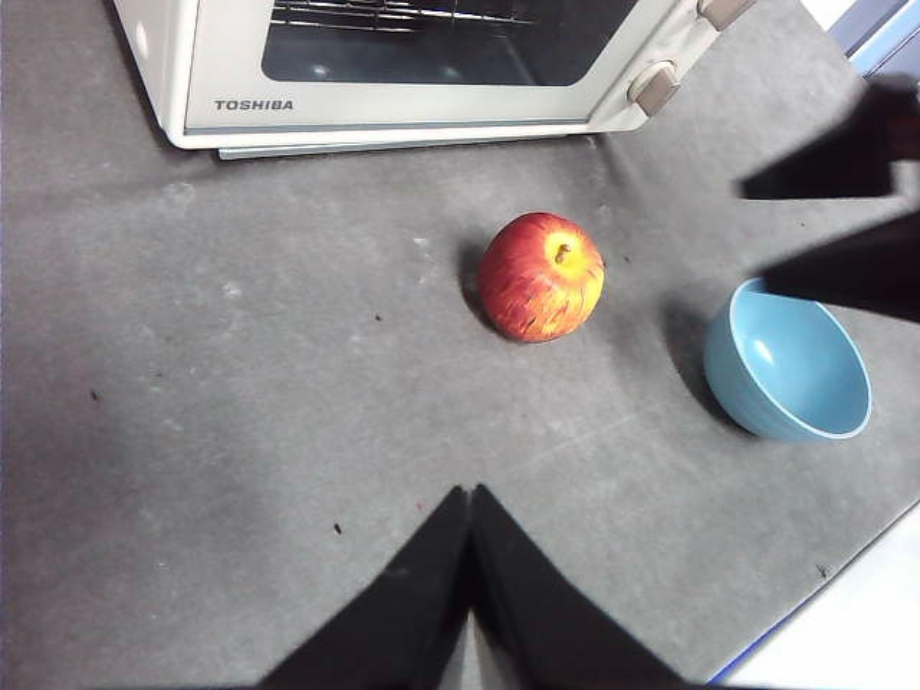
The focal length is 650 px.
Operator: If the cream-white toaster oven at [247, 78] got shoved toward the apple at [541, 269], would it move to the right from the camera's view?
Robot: Yes.
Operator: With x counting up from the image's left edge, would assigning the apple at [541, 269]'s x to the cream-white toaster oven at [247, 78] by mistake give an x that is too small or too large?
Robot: Too large.
